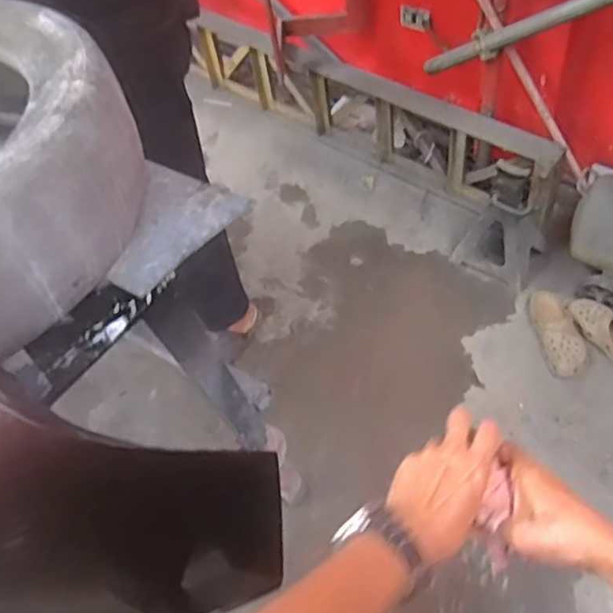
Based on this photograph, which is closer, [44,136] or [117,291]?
[44,136]

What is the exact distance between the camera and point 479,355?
167.1cm

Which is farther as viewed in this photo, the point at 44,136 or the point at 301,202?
the point at 301,202

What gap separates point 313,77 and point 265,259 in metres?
0.681

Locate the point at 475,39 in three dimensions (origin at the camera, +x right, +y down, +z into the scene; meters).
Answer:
(0.459, -0.717, 1.569)

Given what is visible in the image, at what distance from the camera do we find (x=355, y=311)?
181.4 centimetres

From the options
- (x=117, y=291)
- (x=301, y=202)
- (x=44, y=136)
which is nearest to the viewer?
(x=44, y=136)

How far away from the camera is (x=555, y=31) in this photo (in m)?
1.581

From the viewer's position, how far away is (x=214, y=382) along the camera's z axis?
0.980 meters

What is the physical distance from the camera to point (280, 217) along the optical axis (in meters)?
2.073

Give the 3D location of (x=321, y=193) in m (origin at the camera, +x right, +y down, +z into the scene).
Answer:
(0.063, -0.390, 2.120)

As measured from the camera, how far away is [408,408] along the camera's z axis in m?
1.688

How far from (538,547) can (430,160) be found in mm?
1667

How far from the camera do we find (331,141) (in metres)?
2.225

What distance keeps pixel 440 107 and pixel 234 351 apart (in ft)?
3.103

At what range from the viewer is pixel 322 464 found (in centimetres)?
165.5

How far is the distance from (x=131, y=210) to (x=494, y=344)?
1177 mm

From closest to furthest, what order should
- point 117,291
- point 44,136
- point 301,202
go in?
1. point 44,136
2. point 117,291
3. point 301,202

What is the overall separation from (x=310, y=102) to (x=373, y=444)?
1216 millimetres

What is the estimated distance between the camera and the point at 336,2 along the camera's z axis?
213.9cm

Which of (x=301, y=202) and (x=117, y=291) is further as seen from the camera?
(x=301, y=202)

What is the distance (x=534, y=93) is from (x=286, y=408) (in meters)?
1.099

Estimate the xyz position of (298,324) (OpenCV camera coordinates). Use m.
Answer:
(-0.007, 0.044, 1.824)
